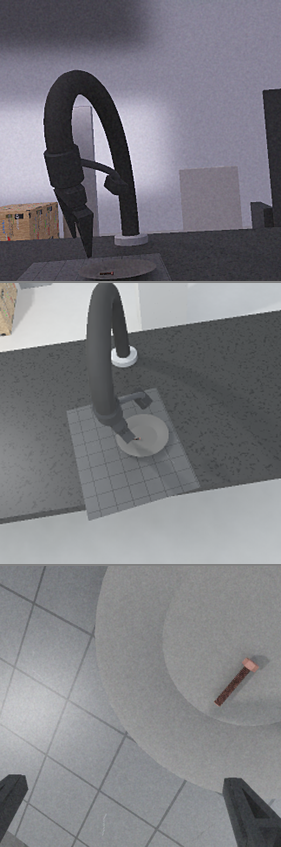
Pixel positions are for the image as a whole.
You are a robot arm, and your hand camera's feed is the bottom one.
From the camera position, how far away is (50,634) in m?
0.18

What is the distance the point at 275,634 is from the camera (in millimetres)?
133

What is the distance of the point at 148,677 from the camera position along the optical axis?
0.503 ft

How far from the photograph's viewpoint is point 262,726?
143 mm

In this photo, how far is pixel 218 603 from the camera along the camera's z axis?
13.9 centimetres

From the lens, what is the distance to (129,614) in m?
0.15

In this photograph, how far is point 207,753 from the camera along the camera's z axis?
14.8 cm

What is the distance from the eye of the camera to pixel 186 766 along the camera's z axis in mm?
151

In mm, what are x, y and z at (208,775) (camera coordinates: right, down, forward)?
(33, 33, 148)
